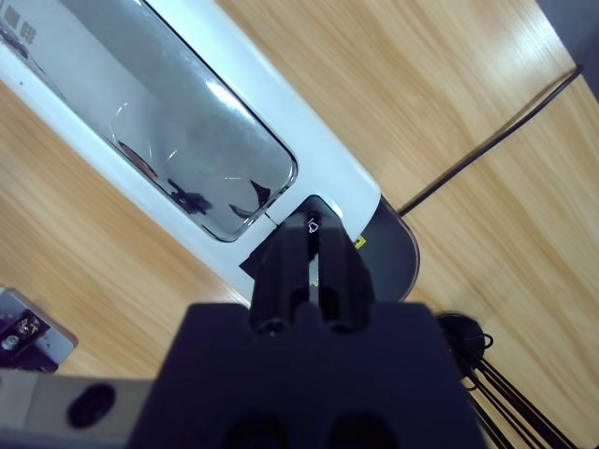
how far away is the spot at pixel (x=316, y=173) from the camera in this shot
12.2cm from the camera.
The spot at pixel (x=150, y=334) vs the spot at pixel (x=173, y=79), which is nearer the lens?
That would be the spot at pixel (x=173, y=79).
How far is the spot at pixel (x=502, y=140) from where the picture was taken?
That's 33.8cm.
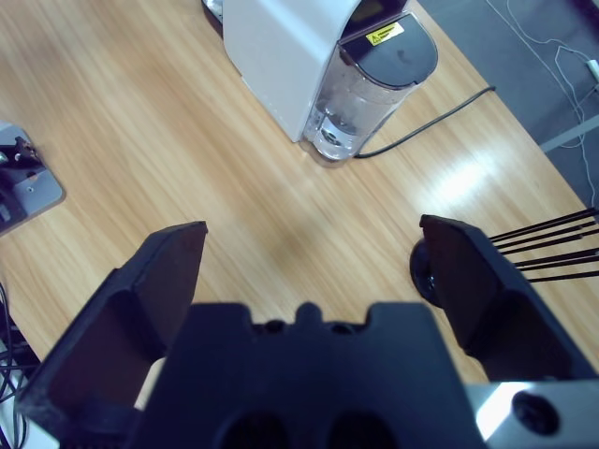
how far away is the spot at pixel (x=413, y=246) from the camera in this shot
41.2cm from the camera.
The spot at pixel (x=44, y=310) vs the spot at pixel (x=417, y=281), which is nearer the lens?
That would be the spot at pixel (x=44, y=310).
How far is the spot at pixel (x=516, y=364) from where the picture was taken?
That's 7.1cm.
